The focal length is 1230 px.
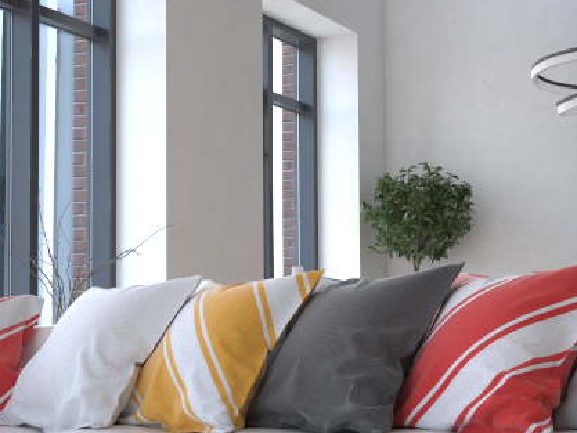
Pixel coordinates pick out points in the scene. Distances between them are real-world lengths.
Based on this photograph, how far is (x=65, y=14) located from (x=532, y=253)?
3653 mm

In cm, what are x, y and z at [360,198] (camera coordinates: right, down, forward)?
(52, -13, 893)

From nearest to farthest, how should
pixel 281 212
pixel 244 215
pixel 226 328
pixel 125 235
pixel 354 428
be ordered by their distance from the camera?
pixel 354 428 → pixel 226 328 → pixel 125 235 → pixel 244 215 → pixel 281 212

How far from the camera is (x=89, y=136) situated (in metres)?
7.14

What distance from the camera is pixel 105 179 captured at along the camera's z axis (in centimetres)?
707

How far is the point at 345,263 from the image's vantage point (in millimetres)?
8922

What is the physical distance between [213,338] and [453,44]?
6.44m

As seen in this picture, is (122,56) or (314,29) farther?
(314,29)

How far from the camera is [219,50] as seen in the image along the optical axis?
7.48 meters

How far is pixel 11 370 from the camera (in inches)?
141

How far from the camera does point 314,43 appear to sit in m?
9.20

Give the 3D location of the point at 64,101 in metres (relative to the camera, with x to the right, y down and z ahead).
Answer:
(-1.21, -0.62, 6.98)

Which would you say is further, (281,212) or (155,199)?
(281,212)

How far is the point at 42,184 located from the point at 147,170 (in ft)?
1.89

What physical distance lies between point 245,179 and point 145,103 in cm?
88

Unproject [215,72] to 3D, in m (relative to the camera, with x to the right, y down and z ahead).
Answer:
(-0.42, -0.84, 7.42)

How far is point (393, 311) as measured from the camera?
2.91 m

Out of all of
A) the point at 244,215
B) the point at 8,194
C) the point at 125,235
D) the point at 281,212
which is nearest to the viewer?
the point at 8,194

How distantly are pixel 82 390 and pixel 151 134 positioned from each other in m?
3.94

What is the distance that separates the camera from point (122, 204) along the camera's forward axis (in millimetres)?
7069

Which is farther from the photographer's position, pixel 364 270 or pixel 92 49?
pixel 364 270

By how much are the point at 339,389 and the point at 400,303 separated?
0.26 m

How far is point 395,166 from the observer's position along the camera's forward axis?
9.29 meters
